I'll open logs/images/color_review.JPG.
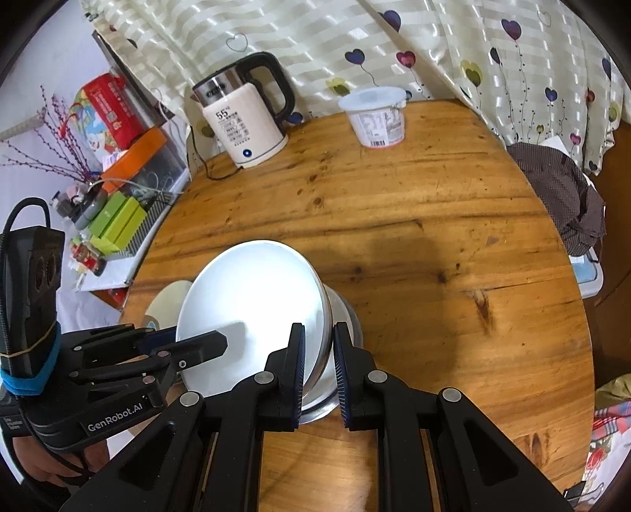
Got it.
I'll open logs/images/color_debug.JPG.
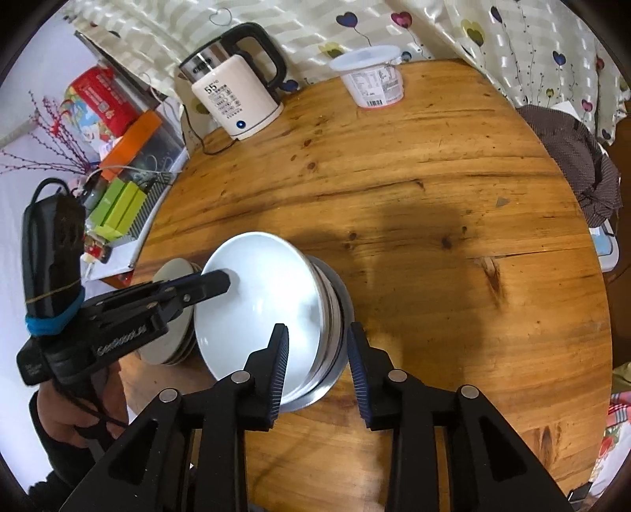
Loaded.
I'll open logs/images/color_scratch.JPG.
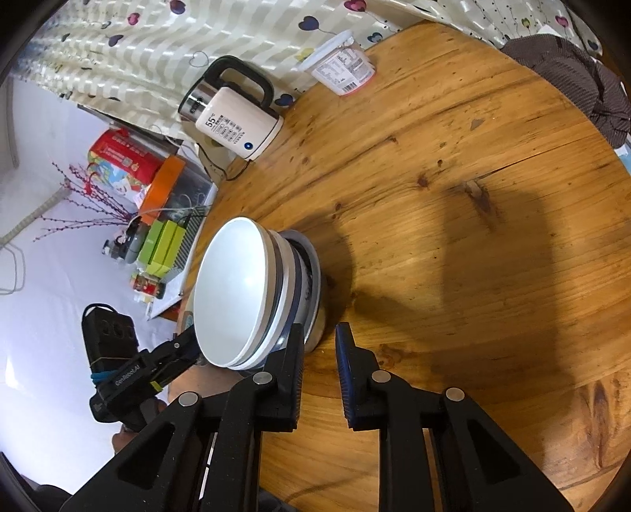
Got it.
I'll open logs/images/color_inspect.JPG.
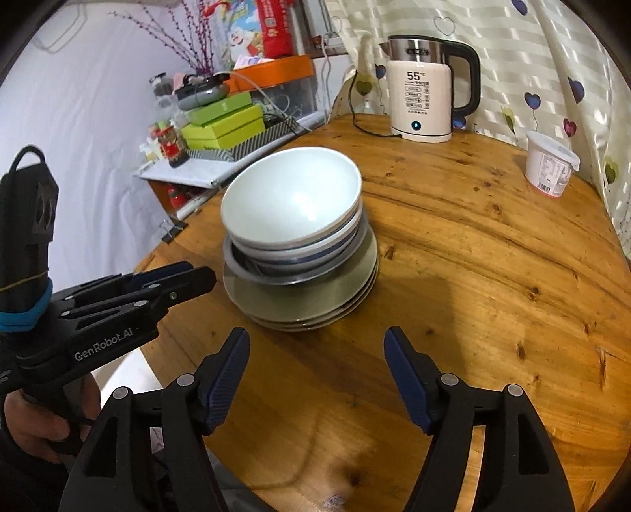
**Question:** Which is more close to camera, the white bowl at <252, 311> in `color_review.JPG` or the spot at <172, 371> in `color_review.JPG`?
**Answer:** The spot at <172, 371> in `color_review.JPG`

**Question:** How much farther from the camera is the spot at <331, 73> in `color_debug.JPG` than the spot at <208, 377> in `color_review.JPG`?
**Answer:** 30.2cm

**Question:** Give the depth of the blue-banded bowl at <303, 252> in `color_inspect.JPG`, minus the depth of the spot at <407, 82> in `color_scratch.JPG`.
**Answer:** -7.5cm

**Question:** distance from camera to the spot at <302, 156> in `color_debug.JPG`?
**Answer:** 33.4cm

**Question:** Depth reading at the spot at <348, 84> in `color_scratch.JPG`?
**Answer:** 30.5cm

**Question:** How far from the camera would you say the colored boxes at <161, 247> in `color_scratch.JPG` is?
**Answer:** 65.5cm

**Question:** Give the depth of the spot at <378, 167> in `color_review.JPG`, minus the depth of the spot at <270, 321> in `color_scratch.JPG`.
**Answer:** 20.7cm

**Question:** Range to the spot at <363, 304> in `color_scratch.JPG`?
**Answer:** 17.3cm

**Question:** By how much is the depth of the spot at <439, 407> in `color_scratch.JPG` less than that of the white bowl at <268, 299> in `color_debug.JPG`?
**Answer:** 11.1cm

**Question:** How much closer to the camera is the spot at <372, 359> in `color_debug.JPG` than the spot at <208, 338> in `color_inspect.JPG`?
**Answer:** 13.2cm

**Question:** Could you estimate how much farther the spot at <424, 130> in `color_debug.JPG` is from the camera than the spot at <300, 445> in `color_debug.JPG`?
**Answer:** 9.3cm

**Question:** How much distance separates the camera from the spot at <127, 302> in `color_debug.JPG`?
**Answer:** 15.3cm

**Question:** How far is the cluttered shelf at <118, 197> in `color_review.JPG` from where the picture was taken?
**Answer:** 50.8cm

